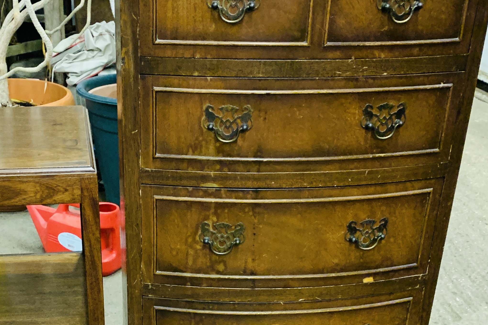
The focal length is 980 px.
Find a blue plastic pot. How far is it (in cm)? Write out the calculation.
Pixel: (103, 131)
Opposite edges: (95, 76), (114, 202)
Apparent span = sqrt((114 - 95)**2 + (202 - 76)**2) = 127 px
Actual span ~ 33.8 cm
Distance from the camera = focal length * actual span / apparent span = 980 * 33.8 / 127 = 260.8 cm
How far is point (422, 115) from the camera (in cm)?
134.6
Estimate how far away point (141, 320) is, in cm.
144.1
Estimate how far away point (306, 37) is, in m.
1.287
